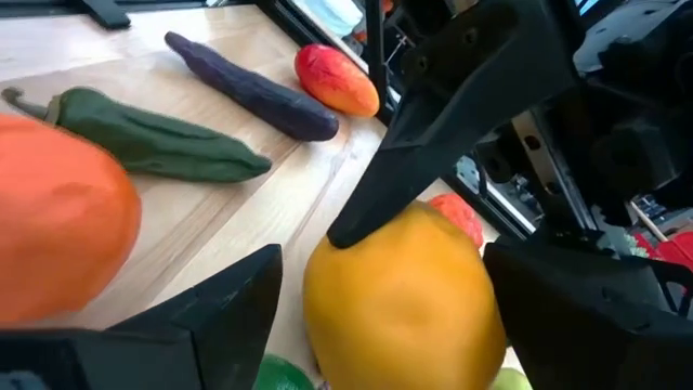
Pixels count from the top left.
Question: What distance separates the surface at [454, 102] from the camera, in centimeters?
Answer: Roughly 10.1 cm.

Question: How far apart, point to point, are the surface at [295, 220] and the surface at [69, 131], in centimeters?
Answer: Looks like 15.0 cm.

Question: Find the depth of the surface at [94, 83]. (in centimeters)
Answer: Approximately 22.8 cm.

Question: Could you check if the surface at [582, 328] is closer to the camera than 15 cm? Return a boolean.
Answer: true

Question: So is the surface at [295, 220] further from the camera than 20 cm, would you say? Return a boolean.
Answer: true

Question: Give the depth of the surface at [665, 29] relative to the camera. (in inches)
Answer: I'd estimate 4.4 in.

